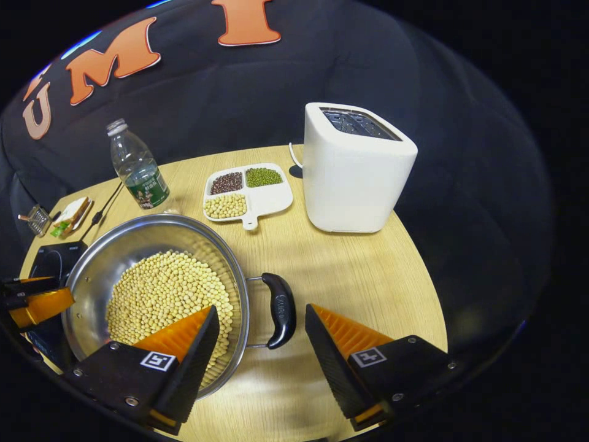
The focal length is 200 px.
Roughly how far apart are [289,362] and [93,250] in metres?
0.282

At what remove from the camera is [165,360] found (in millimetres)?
51

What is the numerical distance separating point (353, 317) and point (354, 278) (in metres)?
0.051

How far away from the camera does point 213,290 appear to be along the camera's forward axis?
0.196 m

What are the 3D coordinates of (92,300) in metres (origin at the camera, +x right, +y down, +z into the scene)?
(-0.260, 0.114, 0.141)

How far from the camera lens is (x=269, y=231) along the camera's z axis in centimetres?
26.4

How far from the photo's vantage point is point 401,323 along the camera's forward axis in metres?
0.171

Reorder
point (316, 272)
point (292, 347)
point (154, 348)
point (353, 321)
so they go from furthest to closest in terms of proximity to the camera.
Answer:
1. point (316, 272)
2. point (292, 347)
3. point (353, 321)
4. point (154, 348)

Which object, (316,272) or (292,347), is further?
(316,272)

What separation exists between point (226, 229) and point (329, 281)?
0.155 metres

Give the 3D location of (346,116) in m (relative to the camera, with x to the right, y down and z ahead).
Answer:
(0.094, -0.192, 0.283)

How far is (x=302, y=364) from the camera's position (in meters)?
0.145

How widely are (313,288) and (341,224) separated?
9.6 cm

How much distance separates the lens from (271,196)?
0.301 metres

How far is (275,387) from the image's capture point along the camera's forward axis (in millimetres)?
124

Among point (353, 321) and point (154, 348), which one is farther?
point (353, 321)

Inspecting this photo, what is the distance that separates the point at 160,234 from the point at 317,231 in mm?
202

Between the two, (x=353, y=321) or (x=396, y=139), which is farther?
(x=396, y=139)

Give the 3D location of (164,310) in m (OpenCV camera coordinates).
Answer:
(-0.142, 0.113, 0.172)

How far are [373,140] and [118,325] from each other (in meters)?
0.371

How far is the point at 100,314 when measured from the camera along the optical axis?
0.463ft

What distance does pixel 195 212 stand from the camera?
0.293 m

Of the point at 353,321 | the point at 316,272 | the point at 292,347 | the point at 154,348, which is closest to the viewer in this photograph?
the point at 154,348
